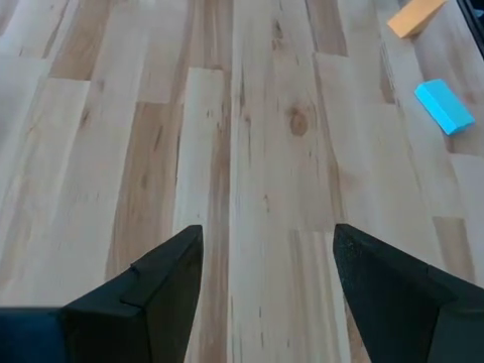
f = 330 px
The arm's lateral step to align the jaws with the block at pixel x=441, y=102 is 19.6 cm to the right.
The vertical component of the block at pixel x=441, y=102's offset from the gripper axis, in the wrist image, is 2.0 cm up.
